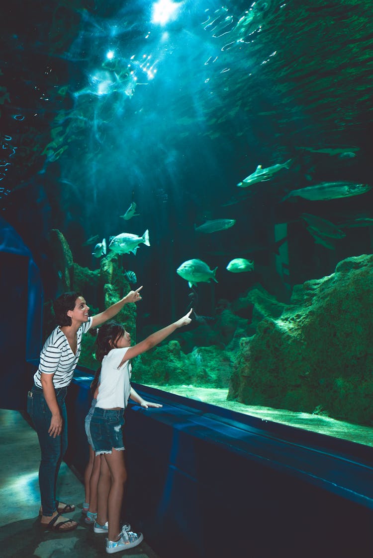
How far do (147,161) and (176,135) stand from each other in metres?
1.77

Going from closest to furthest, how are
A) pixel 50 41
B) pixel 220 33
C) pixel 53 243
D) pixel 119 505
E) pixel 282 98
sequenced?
pixel 119 505
pixel 50 41
pixel 220 33
pixel 282 98
pixel 53 243

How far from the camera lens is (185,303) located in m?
14.4

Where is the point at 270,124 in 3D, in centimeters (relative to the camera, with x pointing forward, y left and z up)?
(940, -244, 450)

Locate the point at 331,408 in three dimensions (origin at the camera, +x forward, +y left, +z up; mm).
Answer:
(4035, -1819, -1626)

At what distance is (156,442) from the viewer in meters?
2.21

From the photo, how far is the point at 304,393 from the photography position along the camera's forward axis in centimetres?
443

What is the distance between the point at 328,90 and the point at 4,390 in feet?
34.1

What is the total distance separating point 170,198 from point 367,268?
10385 millimetres

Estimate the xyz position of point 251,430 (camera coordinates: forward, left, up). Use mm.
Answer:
(2053, -413, -963)

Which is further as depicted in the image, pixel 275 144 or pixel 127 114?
pixel 275 144

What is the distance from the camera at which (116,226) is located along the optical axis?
46.9 feet

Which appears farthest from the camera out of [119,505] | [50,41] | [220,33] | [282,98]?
[282,98]

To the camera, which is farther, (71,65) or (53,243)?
(53,243)

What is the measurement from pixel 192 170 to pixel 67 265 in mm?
5669

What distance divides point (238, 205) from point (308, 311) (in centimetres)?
1066

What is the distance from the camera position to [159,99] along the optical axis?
7.90 metres

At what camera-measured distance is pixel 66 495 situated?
3.21 metres

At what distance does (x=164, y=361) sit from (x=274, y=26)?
23.6 ft

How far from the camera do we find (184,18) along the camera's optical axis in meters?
5.57

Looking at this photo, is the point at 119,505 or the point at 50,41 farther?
the point at 50,41

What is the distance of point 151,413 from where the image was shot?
240 cm

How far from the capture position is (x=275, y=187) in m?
13.2
